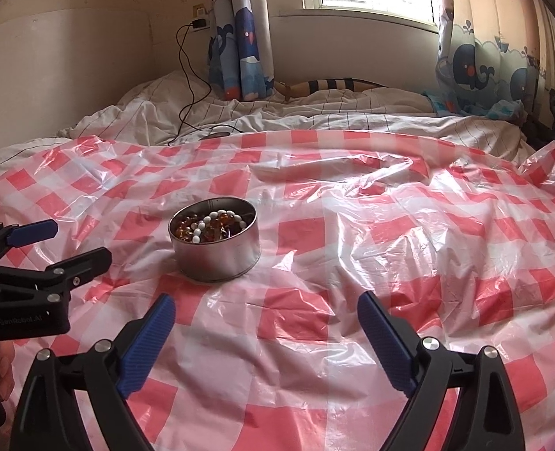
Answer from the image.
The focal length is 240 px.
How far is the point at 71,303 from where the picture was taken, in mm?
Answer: It's about 196 millimeters away.
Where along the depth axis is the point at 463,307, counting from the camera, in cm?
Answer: I'd say 17.0 centimeters.
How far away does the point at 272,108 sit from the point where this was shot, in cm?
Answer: Depth: 76.5 centimeters.
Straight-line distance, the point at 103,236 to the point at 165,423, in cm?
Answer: 26.2 centimeters
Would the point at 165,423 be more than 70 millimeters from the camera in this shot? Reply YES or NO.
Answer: YES
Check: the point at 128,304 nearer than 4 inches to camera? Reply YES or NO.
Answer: NO
